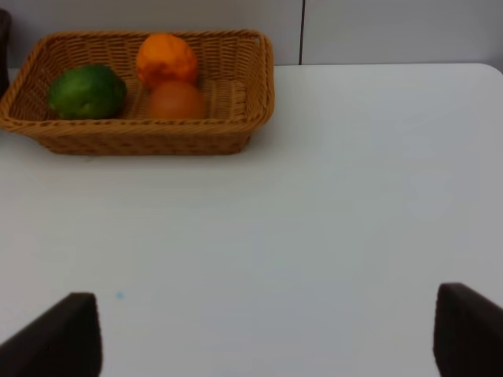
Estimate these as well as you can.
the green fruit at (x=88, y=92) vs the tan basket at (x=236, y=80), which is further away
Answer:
tan basket
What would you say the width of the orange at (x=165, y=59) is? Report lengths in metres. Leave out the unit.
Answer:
0.073
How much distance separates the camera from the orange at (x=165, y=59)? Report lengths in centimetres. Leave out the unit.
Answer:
56.0
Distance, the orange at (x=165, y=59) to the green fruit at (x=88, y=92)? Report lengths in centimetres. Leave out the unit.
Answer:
9.6
